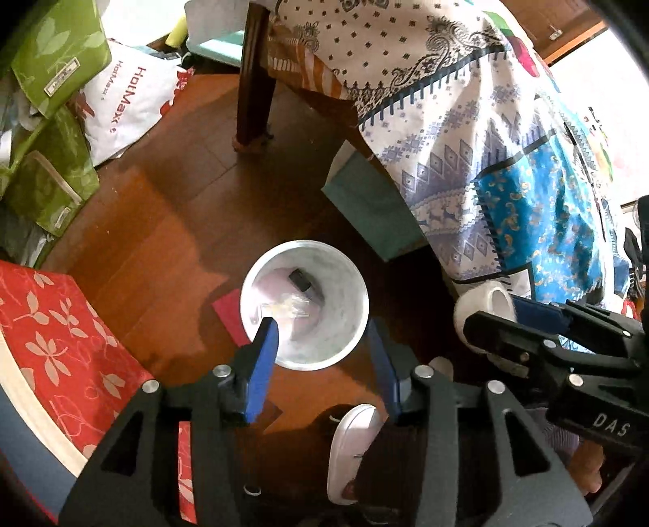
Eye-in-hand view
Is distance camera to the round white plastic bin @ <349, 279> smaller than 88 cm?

Yes.

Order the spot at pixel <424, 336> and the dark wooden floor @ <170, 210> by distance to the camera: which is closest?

The dark wooden floor @ <170, 210>.

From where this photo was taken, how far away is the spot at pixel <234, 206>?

51.5 cm.

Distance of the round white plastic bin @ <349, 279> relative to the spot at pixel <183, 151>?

49.3 cm.

